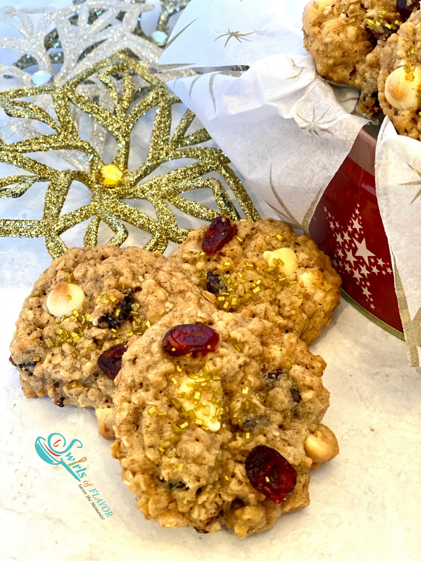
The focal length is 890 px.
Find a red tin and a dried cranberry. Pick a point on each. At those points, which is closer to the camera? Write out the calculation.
Red tin: pixel (358, 237), depth: about 30.0 cm
Dried cranberry: pixel (190, 339), depth: about 26.2 cm
Compare the depths: 26.2 < 30.0
Closer: dried cranberry
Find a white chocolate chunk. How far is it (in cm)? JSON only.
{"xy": [191, 405], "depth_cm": 26.1}
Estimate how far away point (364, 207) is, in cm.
28.8
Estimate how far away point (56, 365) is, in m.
0.286
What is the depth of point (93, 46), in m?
0.400
